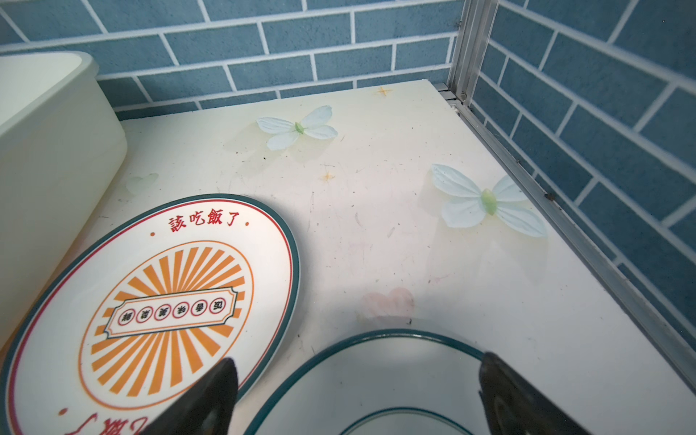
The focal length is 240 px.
the spot at pixel x=404, y=127 depth value (inches) = 12.4
the spot at pixel x=453, y=390 depth (inches) = 5.4
measured distance the spot at pixel x=232, y=215 to the spot at pixel x=213, y=332 (inches) = 3.7
the spot at pixel x=135, y=115 z-depth (inches) = 14.8
